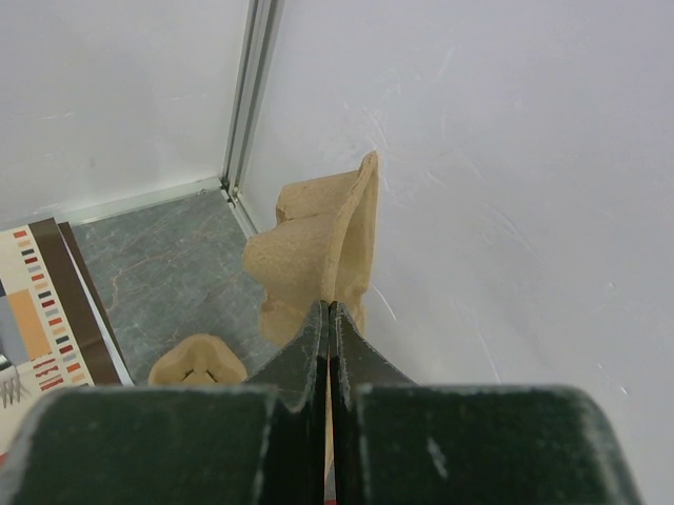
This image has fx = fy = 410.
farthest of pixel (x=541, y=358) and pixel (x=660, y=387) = pixel (x=541, y=358)
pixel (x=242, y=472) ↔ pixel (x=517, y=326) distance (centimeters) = 38
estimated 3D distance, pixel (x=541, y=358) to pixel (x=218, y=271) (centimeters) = 47
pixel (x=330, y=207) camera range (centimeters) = 18
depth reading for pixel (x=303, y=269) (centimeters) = 16
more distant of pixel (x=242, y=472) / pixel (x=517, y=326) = pixel (x=517, y=326)
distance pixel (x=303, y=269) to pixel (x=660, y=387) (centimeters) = 29
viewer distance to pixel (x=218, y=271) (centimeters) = 64
